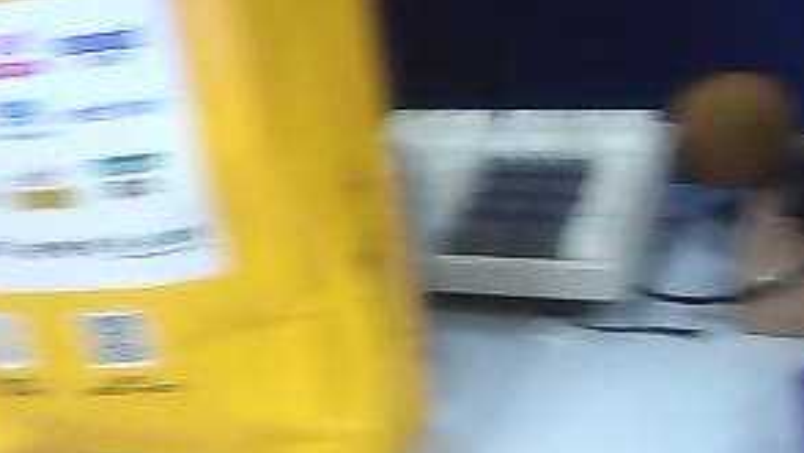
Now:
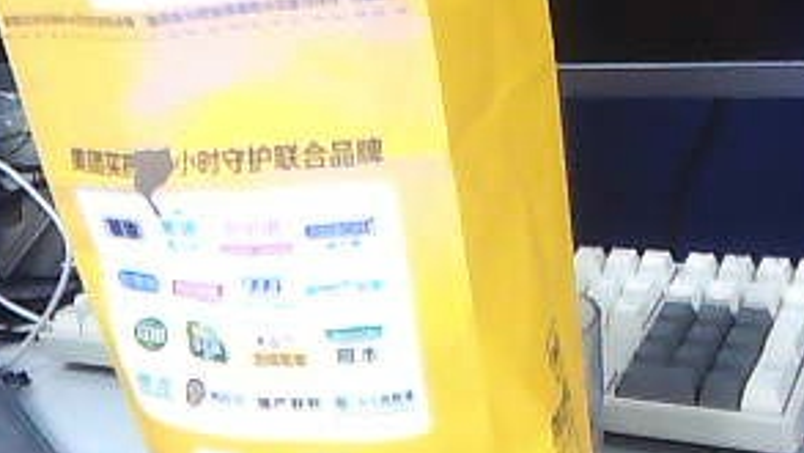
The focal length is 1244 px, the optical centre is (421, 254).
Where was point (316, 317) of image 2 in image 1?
[80, 146]
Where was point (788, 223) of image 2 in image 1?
[608, 79]
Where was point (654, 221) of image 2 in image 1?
[473, 84]
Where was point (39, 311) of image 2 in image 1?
out of view
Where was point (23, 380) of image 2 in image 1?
out of view
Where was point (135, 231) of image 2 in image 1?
out of view
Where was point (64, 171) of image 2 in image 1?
out of view
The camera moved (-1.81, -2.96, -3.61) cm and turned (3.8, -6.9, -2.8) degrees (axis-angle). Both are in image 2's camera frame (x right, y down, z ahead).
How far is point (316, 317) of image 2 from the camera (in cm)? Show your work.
In image 1: (80, 146)
Lens distortion: small
Without the rotation = (80, 146) rotated by (-3.8, 6.9, 2.8) degrees = (241, 218)
Parallax in y = 218 - 317 = -99 px
Pixels from centre = 218 - 254 = -36 px
Depth = (focal length * move down - pixels from centre * move ahead) / parallax = (1244 * (-2.96) - (-36) * (-3.61)) / (-99) = (-3682.24 - 129.96) / (-99) = -3812.2 / (-99) = 38.5 cm
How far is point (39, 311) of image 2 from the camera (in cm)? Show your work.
In image 1: out of view, so can't triangulate
Depth ≈ 80.1 cm
